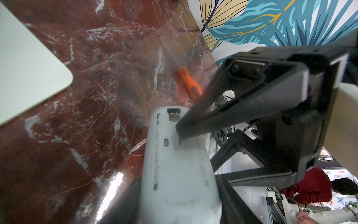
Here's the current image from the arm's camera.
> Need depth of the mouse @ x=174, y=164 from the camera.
8.9 centimetres
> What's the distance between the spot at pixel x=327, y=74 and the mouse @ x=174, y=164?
11.0 centimetres
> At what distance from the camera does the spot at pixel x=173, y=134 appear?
11.0 centimetres
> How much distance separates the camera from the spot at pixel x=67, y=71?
11.1 centimetres
